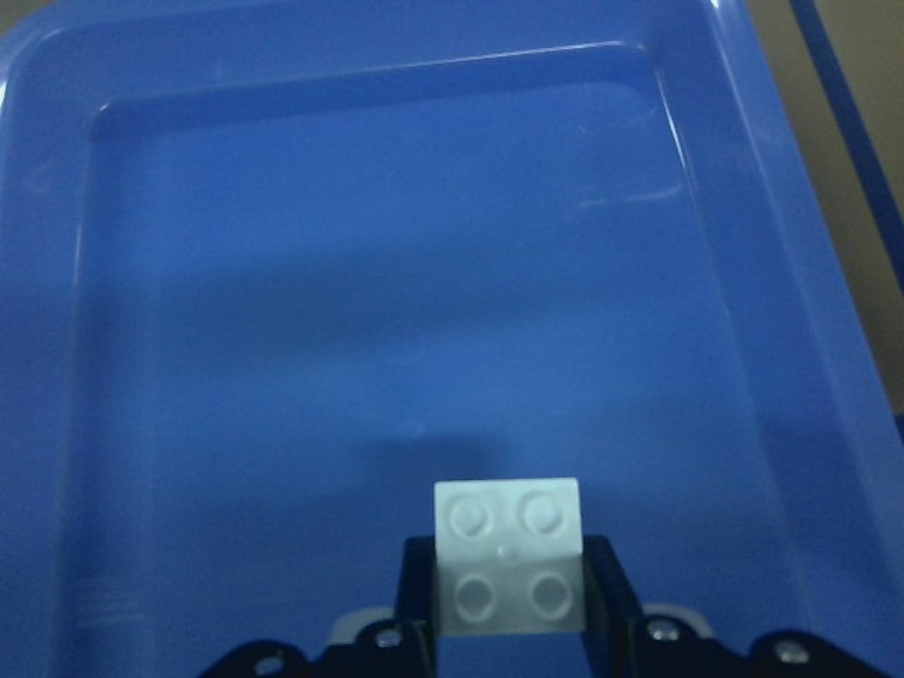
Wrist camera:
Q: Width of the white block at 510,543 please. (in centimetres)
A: 3.1 centimetres
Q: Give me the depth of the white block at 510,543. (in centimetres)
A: 14.0 centimetres
